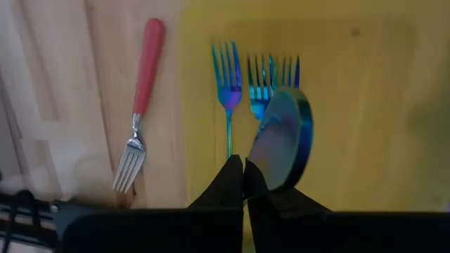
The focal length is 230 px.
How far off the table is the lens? 229 millimetres
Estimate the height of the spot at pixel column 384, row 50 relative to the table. 0 millimetres
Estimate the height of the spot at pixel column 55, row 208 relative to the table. 22 millimetres
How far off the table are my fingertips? 131 millimetres
